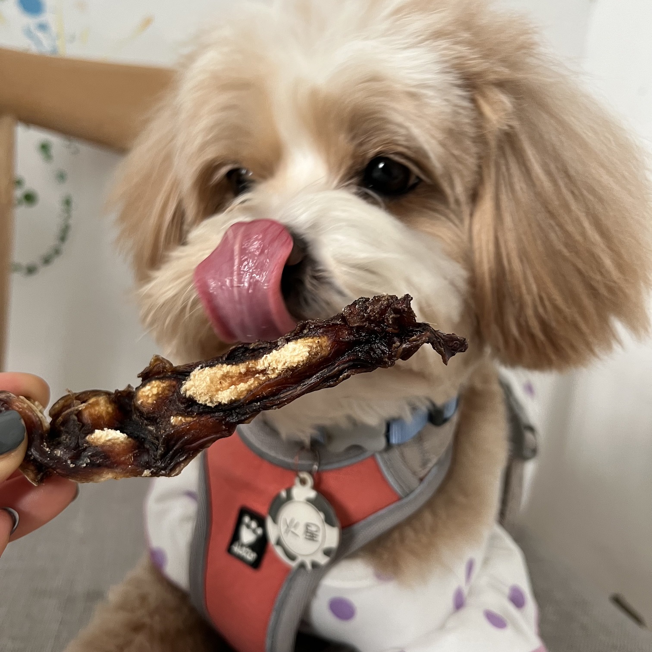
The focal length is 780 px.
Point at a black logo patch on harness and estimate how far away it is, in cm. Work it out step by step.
Location: (248, 538)
Endpoints: (248, 565), (249, 509)
Apparent span = √((249 - 248)² + (565 - 509)²) = 56 px
Real span ≈ 2.1 cm
Distance = focal length × real span / apparent span = 780 × 2.1 / 56 = 29.2 cm
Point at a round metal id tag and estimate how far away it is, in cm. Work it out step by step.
Location: (303, 525)
Endpoints: (296, 475), (312, 568)
Apparent span = √((312 - 296)² + (568 - 475)²) = 94 px
Real span ≈ 3.5 cm
Distance = focal length × real span / apparent span = 780 × 3.5 / 94 = 29.0 cm
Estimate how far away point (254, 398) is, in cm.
20.9
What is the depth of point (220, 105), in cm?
27.8
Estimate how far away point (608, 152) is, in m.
0.286
